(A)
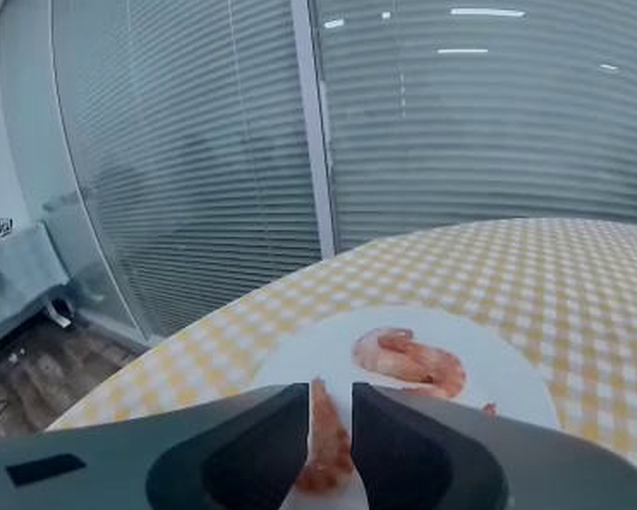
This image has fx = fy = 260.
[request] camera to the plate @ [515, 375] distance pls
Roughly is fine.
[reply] I'd estimate 113 mm.
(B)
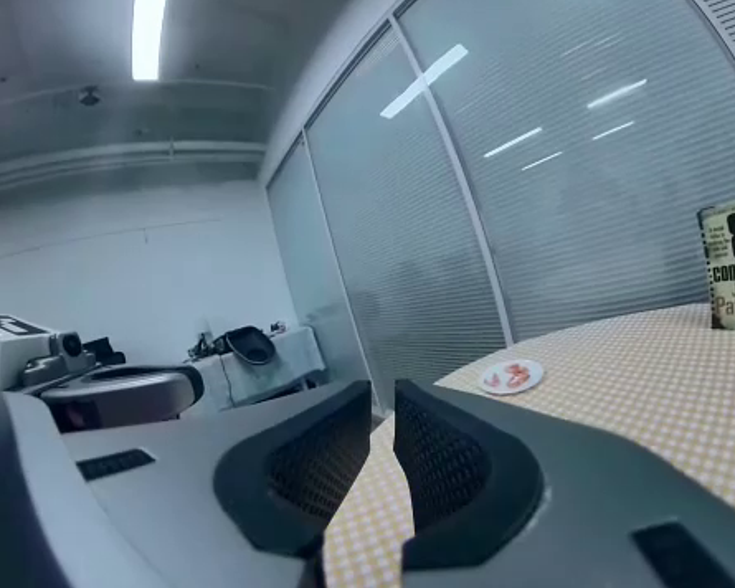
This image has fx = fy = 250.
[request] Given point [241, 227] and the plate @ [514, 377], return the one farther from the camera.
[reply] Point [241, 227] lies farther out.
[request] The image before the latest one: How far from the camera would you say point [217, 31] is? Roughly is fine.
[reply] The depth is 452 mm.
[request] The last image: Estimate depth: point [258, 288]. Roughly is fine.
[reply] Estimated at 2501 mm.
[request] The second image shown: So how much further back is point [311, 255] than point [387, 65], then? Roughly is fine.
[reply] Roughly 1047 mm farther from the camera.
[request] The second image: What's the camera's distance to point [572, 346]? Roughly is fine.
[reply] Estimated at 533 mm.
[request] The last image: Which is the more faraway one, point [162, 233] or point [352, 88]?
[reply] Point [162, 233].
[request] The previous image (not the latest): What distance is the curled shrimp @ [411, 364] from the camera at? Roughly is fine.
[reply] About 134 mm.
